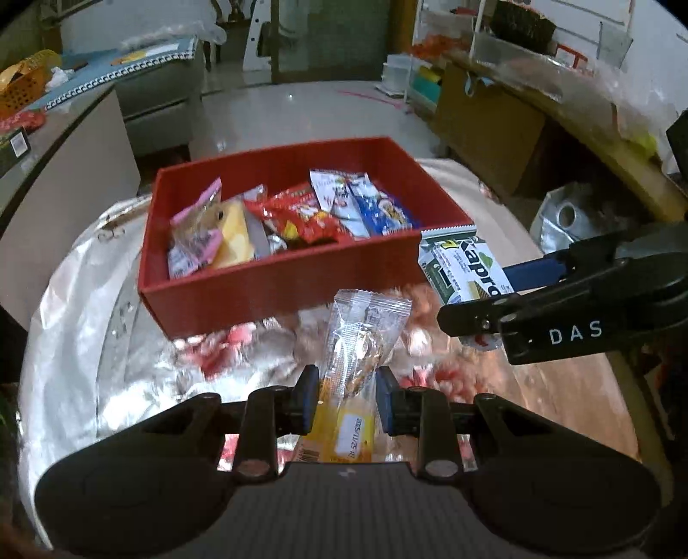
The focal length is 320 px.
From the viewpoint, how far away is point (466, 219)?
0.268 metres

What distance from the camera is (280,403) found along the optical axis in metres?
0.100

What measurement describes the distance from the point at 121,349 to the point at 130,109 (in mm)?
737

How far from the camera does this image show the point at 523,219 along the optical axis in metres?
0.656

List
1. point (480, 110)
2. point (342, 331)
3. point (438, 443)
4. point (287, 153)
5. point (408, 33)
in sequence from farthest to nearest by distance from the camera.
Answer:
1. point (408, 33)
2. point (480, 110)
3. point (287, 153)
4. point (342, 331)
5. point (438, 443)

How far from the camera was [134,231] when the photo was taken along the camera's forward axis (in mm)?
324

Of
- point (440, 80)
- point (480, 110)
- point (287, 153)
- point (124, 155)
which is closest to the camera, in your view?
point (287, 153)

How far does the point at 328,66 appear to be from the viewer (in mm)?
1529

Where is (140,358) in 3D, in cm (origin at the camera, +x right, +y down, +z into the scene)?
(-17.7, 5.1, 23.0)

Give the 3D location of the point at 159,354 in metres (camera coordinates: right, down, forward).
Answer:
(-0.159, 0.047, 0.236)

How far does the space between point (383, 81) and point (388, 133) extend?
62.3 centimetres

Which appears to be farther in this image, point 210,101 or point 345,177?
point 210,101

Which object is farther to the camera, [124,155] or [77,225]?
[124,155]

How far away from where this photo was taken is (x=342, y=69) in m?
1.553

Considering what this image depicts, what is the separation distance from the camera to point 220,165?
314 mm

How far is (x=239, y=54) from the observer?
78.35 inches

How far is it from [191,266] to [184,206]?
5.17 inches

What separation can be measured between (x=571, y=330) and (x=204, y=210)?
0.273 metres

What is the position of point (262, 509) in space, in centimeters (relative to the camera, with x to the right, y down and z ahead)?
(-1.5, 3.8, 4.7)

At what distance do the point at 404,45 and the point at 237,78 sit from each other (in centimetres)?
105.0

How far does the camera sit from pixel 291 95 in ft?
4.473

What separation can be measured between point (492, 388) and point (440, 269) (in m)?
0.137

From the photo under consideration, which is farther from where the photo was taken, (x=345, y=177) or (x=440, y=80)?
(x=440, y=80)
